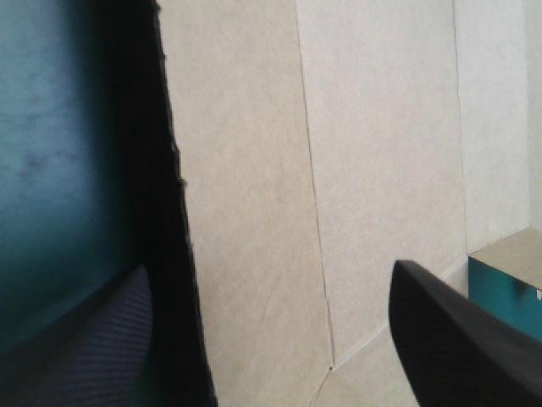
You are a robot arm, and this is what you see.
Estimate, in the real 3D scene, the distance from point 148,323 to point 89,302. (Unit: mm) 26
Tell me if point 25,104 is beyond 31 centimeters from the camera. No.
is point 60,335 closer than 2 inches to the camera No.
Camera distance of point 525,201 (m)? 0.427
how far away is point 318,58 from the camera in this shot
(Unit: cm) 22.2
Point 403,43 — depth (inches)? 10.9
